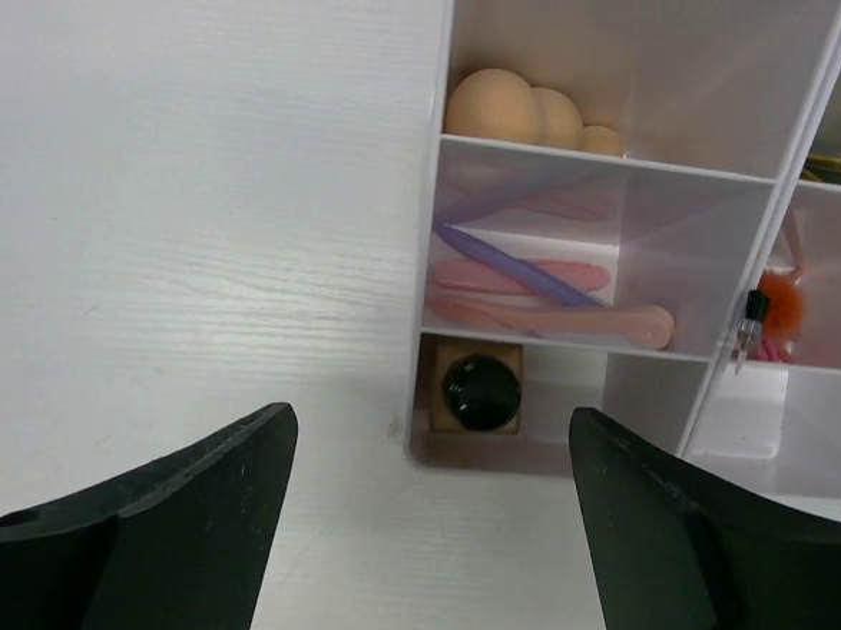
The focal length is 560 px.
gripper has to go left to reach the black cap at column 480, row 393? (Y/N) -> N
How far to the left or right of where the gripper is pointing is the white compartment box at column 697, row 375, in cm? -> 8.4 centimeters right
